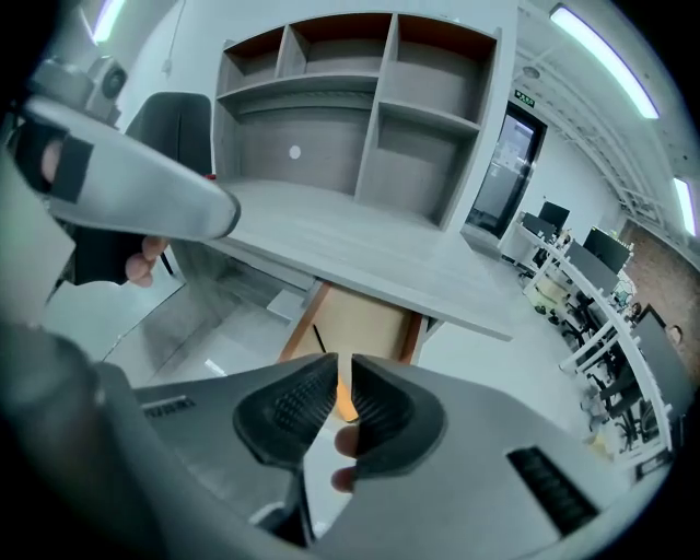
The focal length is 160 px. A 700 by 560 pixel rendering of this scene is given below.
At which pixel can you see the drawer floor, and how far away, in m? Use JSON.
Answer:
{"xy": [365, 317], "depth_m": 0.308}

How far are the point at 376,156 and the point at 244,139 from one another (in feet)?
1.945

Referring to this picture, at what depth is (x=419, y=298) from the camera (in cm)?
17.9

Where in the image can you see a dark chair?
(181, 120)

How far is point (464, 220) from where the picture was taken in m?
0.470

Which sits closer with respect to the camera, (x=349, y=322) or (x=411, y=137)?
(x=349, y=322)

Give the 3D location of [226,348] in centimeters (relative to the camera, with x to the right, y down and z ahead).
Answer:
(-64.8, 37.9, 72.2)

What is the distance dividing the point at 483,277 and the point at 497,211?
11.279 ft

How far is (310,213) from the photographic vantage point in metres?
0.325

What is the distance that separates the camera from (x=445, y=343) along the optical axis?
63.2cm

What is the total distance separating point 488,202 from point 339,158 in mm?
3268

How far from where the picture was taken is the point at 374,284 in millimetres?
184

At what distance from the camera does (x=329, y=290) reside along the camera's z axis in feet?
1.082

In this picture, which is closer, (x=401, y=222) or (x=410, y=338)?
(x=410, y=338)

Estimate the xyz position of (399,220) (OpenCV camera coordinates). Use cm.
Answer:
(13.1, -14.5, 39.7)

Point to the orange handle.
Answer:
[345, 401]

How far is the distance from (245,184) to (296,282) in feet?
1.640

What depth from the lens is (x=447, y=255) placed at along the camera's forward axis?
290 mm

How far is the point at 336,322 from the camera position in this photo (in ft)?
0.986

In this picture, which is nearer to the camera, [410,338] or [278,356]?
[278,356]
